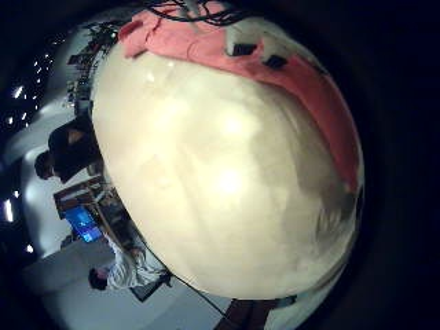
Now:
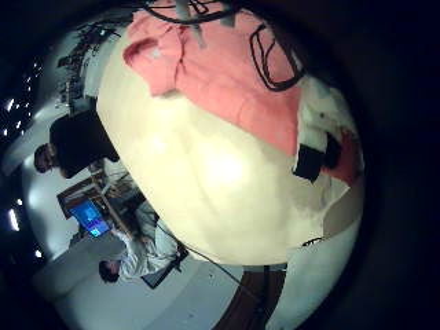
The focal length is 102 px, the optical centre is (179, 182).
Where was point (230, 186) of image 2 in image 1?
[220, 234]
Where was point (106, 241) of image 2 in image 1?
[97, 247]
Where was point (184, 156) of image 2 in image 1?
[169, 190]
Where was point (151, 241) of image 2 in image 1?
[142, 254]
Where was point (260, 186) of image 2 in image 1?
[257, 240]
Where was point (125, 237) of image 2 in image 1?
[116, 246]
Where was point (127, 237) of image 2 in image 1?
[117, 247]
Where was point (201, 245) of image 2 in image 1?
[188, 275]
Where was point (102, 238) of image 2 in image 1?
[93, 244]
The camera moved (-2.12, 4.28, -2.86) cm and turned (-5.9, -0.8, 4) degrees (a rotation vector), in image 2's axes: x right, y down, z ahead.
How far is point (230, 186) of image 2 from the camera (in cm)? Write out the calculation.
Match in image 1: (220, 234)
Lens distortion: too large to triangulate
Depth by eye ≈ 14.6 cm
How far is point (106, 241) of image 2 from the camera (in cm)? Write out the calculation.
Match in image 1: (97, 247)
Lens distortion: too large to triangulate
Depth by eye ≈ 167.4 cm
